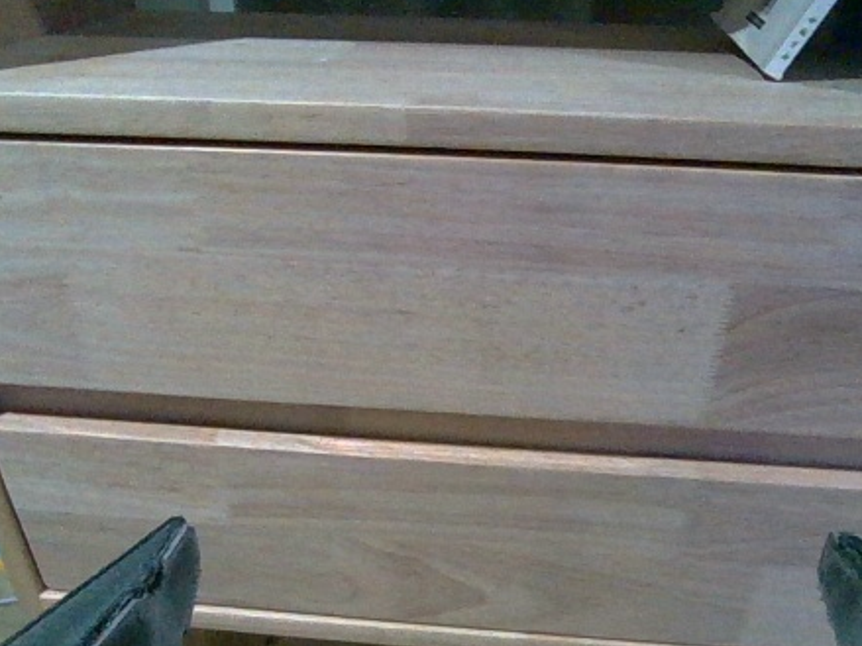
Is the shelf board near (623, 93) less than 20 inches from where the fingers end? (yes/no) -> Yes.
